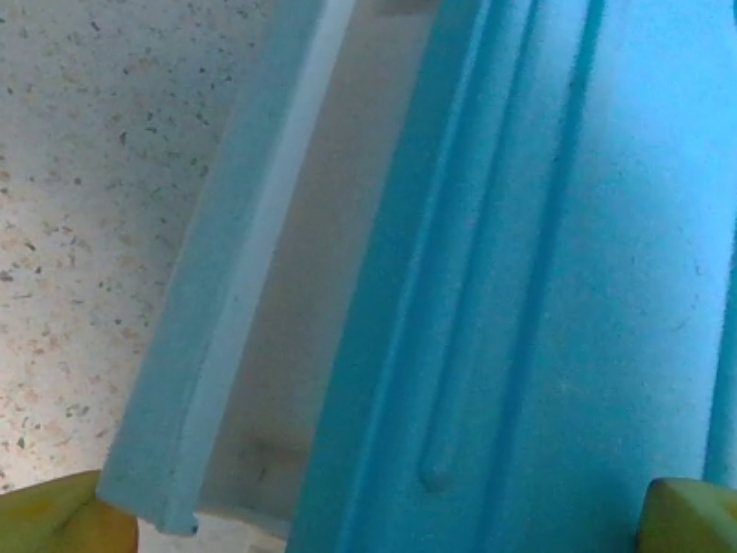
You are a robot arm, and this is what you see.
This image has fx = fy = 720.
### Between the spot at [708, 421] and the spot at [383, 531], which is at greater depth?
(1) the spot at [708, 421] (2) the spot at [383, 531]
(1) the spot at [708, 421]

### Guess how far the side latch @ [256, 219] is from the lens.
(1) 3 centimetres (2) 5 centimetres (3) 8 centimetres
(3) 8 centimetres

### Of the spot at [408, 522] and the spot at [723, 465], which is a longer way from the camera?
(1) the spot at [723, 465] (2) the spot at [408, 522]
(1) the spot at [723, 465]

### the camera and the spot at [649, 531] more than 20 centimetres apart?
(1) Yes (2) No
(2) No

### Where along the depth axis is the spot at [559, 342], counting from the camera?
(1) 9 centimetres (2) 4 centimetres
(1) 9 centimetres

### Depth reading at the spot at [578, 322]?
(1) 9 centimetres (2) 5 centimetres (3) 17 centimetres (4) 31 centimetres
(1) 9 centimetres

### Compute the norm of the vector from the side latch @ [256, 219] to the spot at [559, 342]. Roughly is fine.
4 centimetres.

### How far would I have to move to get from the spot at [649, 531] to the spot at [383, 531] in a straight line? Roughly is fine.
4 centimetres.

